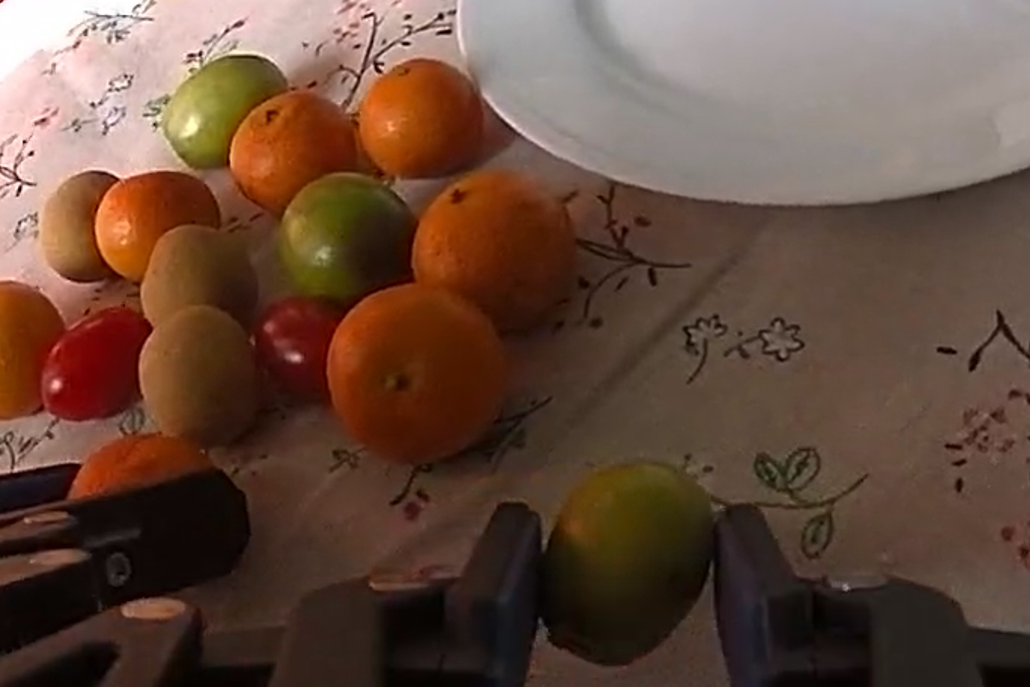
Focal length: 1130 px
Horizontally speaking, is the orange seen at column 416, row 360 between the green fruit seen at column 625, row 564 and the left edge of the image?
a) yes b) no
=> a) yes
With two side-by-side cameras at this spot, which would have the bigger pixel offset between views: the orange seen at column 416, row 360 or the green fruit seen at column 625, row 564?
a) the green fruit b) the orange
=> a) the green fruit
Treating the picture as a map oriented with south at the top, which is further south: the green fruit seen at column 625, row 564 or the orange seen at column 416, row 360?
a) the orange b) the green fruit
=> a) the orange
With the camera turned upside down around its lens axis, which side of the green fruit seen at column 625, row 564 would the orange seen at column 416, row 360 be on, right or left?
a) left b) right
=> b) right
